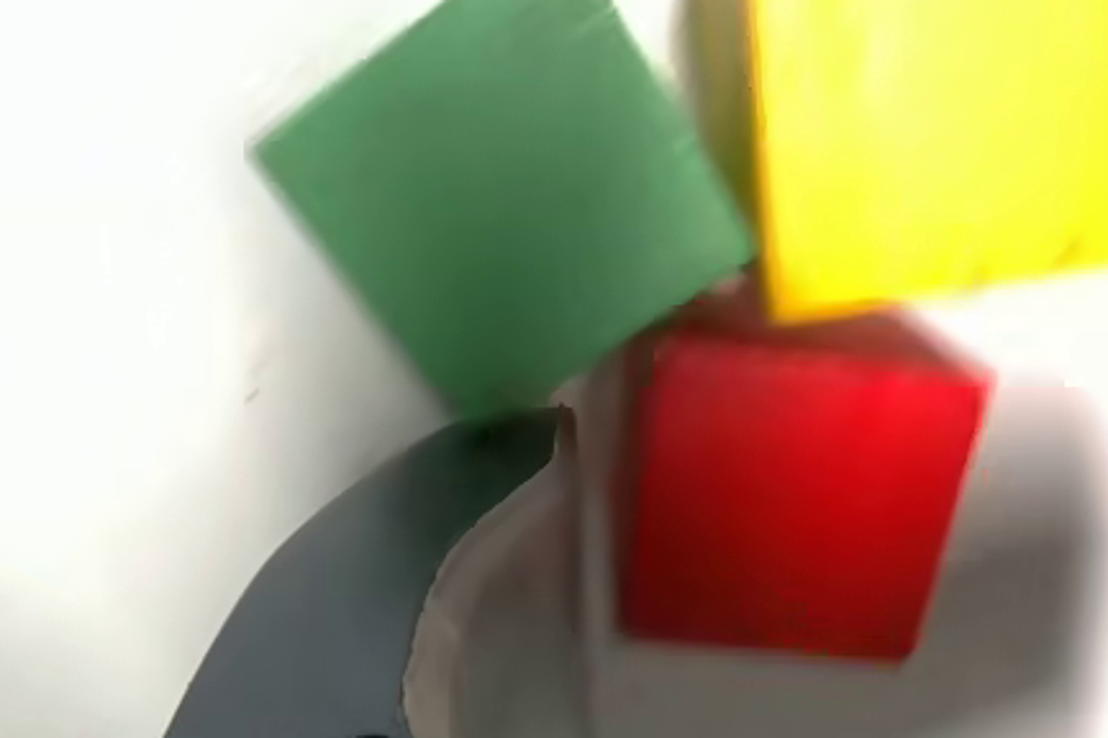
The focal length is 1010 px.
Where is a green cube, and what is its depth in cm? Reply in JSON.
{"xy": [511, 190], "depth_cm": 11.0}
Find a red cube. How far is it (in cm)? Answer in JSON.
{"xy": [796, 470], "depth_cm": 12.1}
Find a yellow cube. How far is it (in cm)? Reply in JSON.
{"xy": [945, 42], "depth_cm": 10.7}
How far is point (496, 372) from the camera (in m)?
0.12
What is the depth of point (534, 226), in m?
0.11
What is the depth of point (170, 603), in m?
0.17
